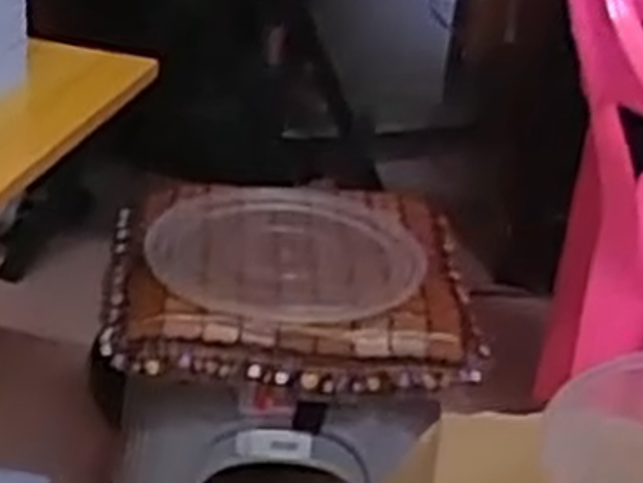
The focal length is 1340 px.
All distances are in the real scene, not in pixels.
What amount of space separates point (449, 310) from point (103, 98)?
0.33 metres

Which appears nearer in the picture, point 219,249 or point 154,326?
point 154,326

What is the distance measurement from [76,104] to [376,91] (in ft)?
4.18

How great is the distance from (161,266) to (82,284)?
696mm

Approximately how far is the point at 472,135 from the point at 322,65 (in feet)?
0.90

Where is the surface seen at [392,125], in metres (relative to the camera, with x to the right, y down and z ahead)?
(0.116, -0.190, 2.203)

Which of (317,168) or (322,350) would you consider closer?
(322,350)

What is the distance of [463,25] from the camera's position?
2165mm

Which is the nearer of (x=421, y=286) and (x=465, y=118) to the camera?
(x=421, y=286)

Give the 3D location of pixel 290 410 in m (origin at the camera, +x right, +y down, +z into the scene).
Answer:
(-0.024, 0.133, 1.054)

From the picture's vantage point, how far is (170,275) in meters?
1.08

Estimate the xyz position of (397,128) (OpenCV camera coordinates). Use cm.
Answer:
(12.4, -18.4, 219.2)

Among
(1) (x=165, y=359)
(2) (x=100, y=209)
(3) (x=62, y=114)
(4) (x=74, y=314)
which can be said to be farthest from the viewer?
(2) (x=100, y=209)

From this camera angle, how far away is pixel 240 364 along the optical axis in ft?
3.39

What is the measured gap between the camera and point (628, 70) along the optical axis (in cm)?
122.2

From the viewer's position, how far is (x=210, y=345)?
103.1 centimetres

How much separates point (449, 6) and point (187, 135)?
0.47 meters

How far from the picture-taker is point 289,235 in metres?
1.16

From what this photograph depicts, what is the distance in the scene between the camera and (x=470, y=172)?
2232mm

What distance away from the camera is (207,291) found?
1056 mm

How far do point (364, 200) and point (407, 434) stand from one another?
0.24m

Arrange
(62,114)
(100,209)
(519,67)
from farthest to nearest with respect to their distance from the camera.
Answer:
(519,67), (100,209), (62,114)

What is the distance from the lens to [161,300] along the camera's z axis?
105.0cm
